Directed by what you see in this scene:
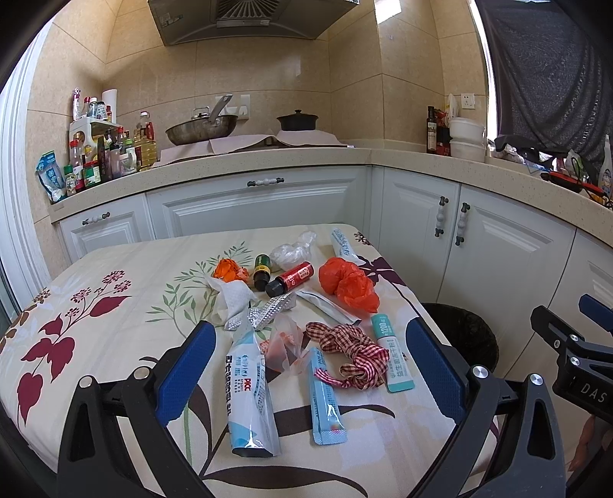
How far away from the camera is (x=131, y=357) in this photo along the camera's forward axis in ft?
0.599

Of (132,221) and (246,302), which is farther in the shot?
(132,221)

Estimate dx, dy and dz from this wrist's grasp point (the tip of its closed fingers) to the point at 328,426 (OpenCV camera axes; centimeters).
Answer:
(1.4, 8.4, 0.4)

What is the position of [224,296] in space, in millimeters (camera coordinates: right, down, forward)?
(-90, 41, 234)

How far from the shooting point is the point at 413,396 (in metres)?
0.155

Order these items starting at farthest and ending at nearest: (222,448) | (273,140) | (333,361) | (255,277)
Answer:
(273,140)
(255,277)
(333,361)
(222,448)

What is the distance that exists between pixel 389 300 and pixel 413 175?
53.7 cm

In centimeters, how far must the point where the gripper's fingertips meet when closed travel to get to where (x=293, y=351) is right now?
6.7

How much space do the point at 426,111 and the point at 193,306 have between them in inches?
47.95

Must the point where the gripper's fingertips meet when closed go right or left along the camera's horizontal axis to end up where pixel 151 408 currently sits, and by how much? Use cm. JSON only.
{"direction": "left", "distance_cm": 4.8}

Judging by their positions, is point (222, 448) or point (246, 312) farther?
point (246, 312)

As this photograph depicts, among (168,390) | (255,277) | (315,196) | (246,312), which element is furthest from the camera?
(315,196)

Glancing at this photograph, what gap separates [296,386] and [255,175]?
2.124 feet

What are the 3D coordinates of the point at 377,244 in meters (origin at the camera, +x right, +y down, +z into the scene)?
(0.274, -0.053, 0.923)

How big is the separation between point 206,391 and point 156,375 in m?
0.128

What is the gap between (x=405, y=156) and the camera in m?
0.639

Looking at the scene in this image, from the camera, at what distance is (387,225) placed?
0.837m

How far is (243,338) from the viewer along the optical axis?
0.193 m

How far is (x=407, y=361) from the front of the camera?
0.623 ft

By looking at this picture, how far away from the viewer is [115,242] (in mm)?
566

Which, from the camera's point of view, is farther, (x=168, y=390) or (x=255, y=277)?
(x=255, y=277)

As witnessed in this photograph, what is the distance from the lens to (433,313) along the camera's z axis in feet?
1.723

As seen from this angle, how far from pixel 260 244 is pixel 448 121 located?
3.308ft

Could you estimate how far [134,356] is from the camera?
0.185 m

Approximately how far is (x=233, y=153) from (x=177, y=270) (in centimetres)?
46.7

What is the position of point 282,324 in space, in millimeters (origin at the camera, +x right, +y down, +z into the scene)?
(-22, 54, 183)

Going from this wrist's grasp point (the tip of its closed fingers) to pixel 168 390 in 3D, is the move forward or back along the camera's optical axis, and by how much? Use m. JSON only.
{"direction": "back", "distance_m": 0.069}
